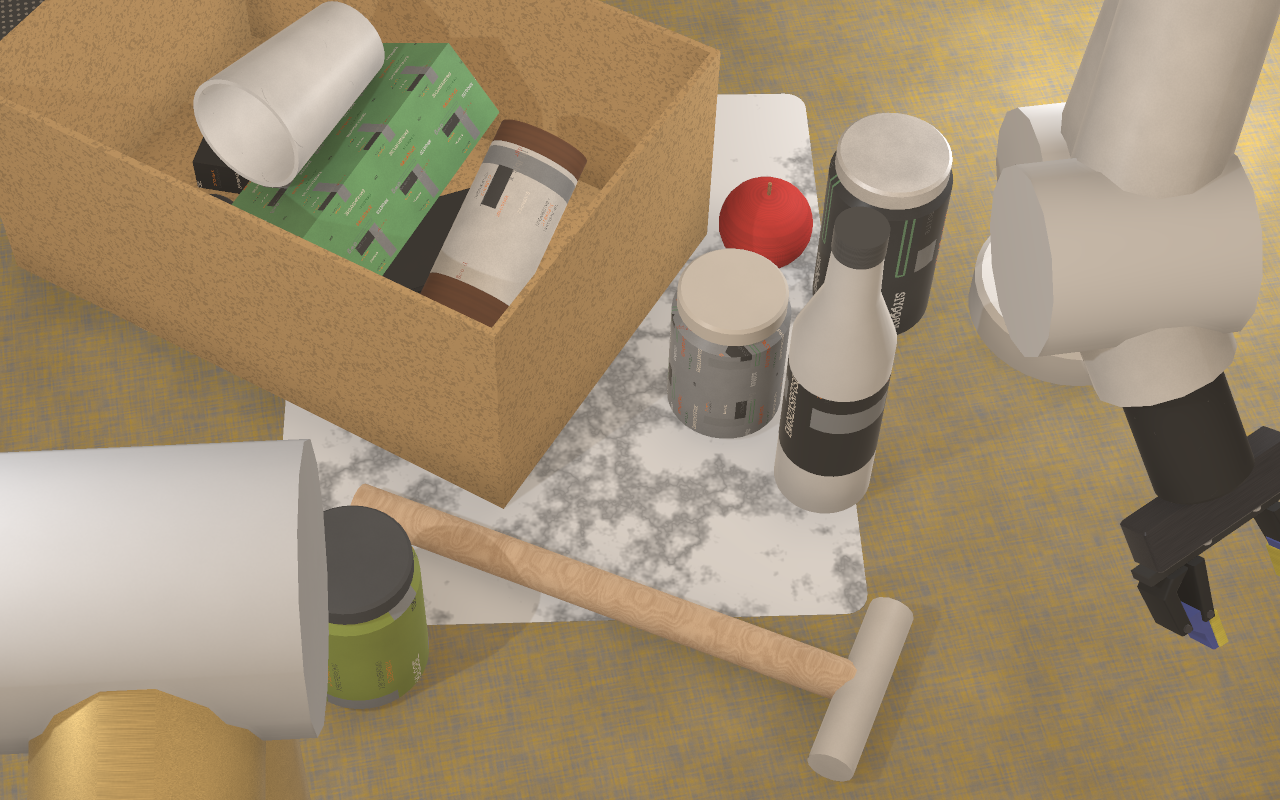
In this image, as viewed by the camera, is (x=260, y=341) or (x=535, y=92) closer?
(x=260, y=341)

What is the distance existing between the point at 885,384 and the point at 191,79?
1.883 ft

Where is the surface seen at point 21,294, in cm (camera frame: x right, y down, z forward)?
(-40.6, -6.9, 136.5)

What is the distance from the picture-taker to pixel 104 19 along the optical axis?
1342mm

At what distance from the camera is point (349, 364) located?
1242 mm

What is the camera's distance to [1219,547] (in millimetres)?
1268

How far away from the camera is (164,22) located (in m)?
1.404

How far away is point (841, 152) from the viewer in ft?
4.148

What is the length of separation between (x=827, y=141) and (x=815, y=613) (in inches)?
15.21

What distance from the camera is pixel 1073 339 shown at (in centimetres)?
101.3

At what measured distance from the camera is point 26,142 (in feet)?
4.104

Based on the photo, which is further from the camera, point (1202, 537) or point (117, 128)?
point (117, 128)

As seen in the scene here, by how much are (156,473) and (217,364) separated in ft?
2.197

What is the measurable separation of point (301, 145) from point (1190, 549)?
0.562 m

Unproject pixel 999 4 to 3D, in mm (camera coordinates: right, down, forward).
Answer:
(269, -295, 1552)

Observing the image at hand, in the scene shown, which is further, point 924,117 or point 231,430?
point 924,117

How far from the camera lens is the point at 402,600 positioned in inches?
44.32
